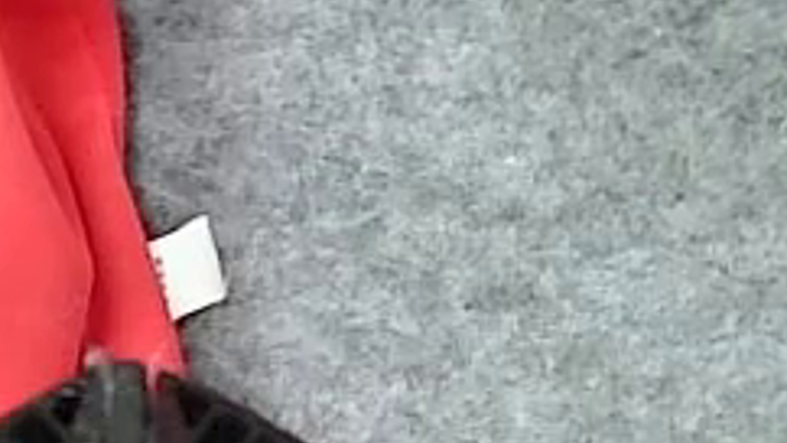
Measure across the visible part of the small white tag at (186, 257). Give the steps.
Actual size ≈ 1.5 cm
Edge pixels: (175, 222), (203, 312)
Size in pixels = sqrt((203 - 175)^2 + (312 - 222)^2) = 94 px
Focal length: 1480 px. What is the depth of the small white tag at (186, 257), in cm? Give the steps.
Distance from the camera = focal length * actual size / size in pixels = 1480 * 1.5 / 94 = 23.6 cm
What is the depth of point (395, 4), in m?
0.221
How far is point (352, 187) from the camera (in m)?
0.228
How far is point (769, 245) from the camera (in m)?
0.228
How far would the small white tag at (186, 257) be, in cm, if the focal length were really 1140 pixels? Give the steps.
Distance from the camera = focal length * actual size / size in pixels = 1140 * 1.5 / 94 = 18.2 cm
